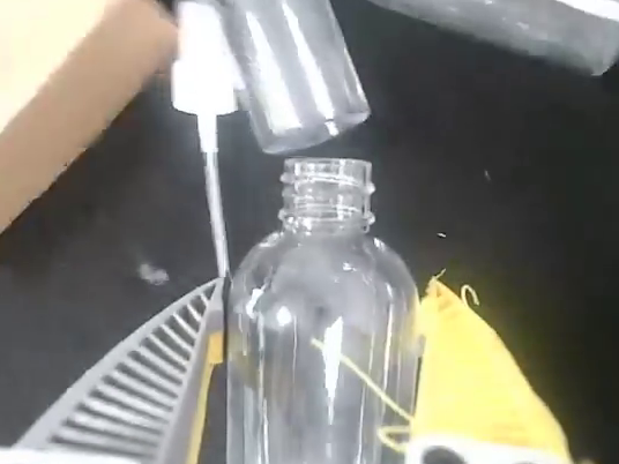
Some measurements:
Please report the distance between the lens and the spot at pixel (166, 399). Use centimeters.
around 9.1 centimeters

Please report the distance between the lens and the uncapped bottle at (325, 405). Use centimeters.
around 10.7 centimeters

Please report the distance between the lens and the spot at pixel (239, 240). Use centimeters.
around 22.5 centimeters

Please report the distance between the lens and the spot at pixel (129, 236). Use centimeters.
around 23.4 centimeters

